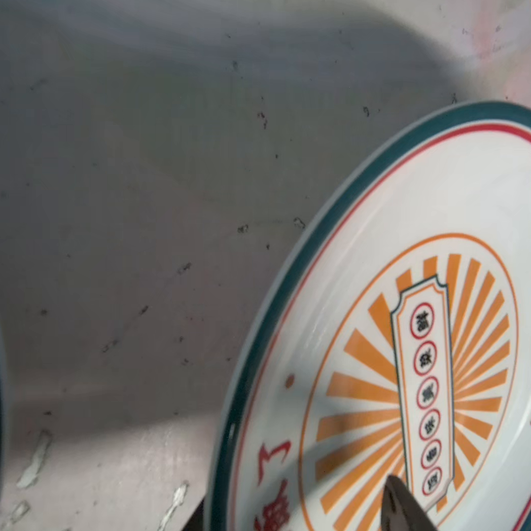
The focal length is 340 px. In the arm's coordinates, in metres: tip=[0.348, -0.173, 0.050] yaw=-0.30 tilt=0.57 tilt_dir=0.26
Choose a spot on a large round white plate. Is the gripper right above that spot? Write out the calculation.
Large round white plate: pixel (421, 361)
Going straight down, the gripper lands at: (300, 492)
Gap right in the picture ≈ 0.053 m
Gap up in the picture ≈ 0.023 m
Picture right, in the arm's axes = (cos(yaw), sin(yaw)) = (cos(-0.30), sin(-0.30)) = (0.955, -0.296)
Picture up, in the arm's axes = (-sin(yaw), cos(yaw)) = (0.296, 0.955)
Move = gap right · picture right + gap up · picture up = 0.053 · (0.955, -0.296) + 0.023 · (0.296, 0.955) = (0.057, 0.006) m
Goal = tip + move = (0.348, -0.173) + (0.057, 0.006) = (0.405, -0.167) m
Distance to move = √(0.057² + 0.006²) = 0.057 m
Lined up (within 0.02 m)? 0.057 ≥ 0.02, so no
